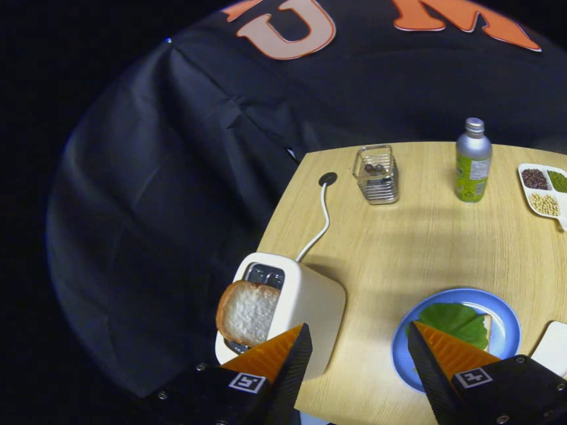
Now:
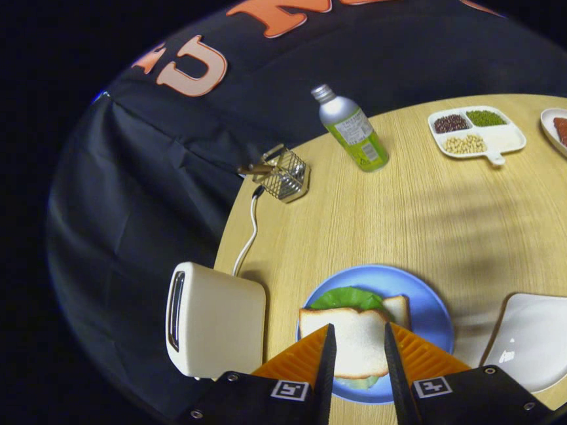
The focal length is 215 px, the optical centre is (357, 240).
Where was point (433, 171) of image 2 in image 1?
[518, 219]
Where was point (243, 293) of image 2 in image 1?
[333, 294]
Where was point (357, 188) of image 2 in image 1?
[453, 214]
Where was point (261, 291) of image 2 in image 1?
[342, 291]
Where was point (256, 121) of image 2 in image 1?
[333, 103]
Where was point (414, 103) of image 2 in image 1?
[501, 142]
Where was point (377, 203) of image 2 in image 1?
[472, 233]
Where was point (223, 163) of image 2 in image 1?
[275, 134]
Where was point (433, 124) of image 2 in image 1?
[521, 174]
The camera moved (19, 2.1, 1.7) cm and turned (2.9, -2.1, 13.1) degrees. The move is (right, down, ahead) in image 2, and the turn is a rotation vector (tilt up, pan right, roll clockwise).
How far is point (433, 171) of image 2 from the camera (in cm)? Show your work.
Match in image 1: (518, 219)
Lens distortion: too large to triangulate
Depth ~ 31.3 cm
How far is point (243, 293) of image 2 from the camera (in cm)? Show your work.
Match in image 1: (333, 294)
Lens distortion: too large to triangulate
Depth ~ 31.4 cm
